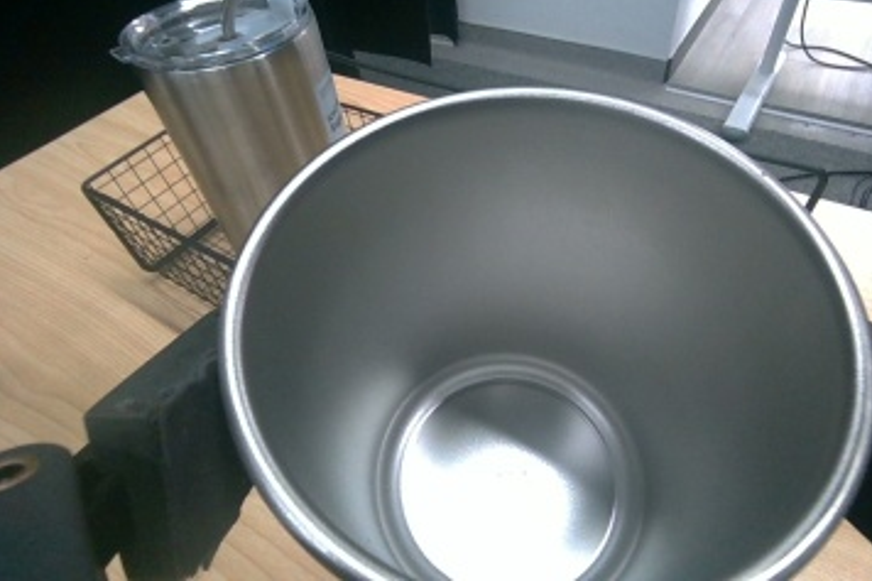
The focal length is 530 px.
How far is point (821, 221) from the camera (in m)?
0.367
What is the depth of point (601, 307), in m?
0.102
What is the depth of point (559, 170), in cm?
9.4
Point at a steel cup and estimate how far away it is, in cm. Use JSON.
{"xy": [547, 349], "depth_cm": 11.4}
